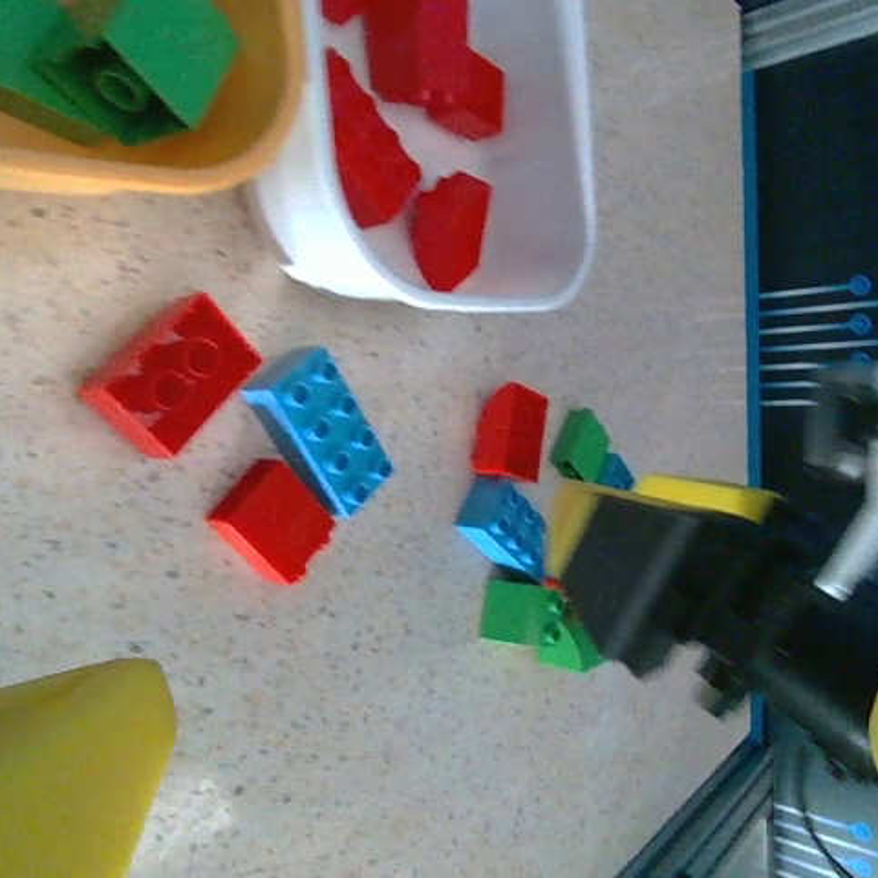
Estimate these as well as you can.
[request] To pass between the green lego located at (x=580, y=447) and the red slab-like brick located at (x=191, y=357) without going around either, which side of the green lego located at (x=580, y=447) should the fingers skim past, right or left?
A. right B. left
[reply] B. left
[request] Suppose a radar at the camera lens pinged once. Would the echo off the red slab-like brick located at (x=191, y=357) arrive before the echo off the green lego located at (x=580, y=447)?
A. yes B. no
[reply] A. yes
[request] In a horizontally flipped copy of this photo, is the red slab-like brick located at (x=191, y=357) to the left or right of the green lego located at (x=580, y=447)?
A. right B. left
[reply] A. right
